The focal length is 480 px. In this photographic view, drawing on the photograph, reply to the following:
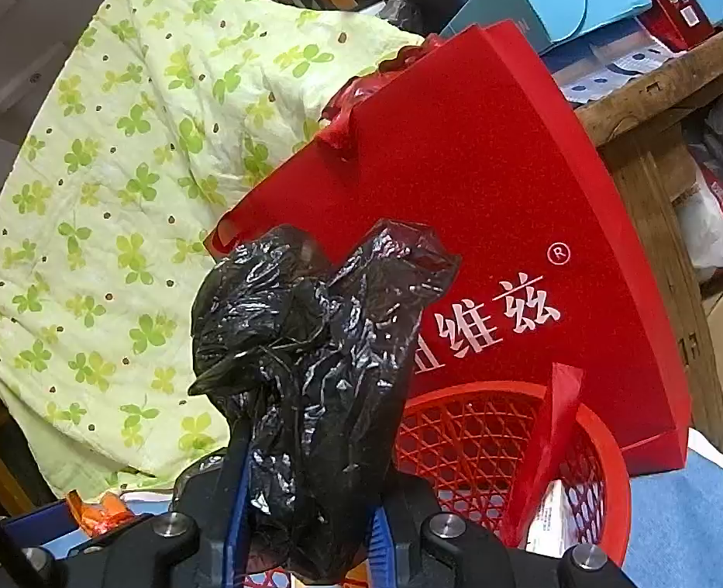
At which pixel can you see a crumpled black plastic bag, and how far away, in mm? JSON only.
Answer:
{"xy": [308, 366], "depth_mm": 99}

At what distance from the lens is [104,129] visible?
1.12m

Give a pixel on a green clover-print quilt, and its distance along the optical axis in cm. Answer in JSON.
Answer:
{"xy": [137, 195], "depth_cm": 112.6}

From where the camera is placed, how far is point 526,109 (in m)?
0.24

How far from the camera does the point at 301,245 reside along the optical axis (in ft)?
0.38

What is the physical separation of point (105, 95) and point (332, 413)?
1382 mm

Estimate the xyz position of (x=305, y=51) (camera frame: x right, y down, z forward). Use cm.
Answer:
(-8.4, -41.1, 72.9)

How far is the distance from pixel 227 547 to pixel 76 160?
1359mm

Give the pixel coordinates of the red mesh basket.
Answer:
[486,428]

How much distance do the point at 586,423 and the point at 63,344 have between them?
1.24 m

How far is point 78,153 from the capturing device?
3.670 feet

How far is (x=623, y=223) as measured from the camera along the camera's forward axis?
0.27 m

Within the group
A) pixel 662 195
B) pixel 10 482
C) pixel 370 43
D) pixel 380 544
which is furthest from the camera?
pixel 10 482

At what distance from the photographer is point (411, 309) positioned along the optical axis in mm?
101

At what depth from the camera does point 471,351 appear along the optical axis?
323mm

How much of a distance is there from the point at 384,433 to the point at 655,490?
302 mm

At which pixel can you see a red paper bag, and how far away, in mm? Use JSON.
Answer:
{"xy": [486, 226], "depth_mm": 281}

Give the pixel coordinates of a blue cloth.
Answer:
(710, 544)

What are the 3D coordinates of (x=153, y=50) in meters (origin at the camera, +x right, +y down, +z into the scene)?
(-0.512, -0.634, 1.019)

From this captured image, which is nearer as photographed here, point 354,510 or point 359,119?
point 354,510

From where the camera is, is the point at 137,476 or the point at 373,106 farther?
the point at 137,476

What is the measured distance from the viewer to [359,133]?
0.920 feet
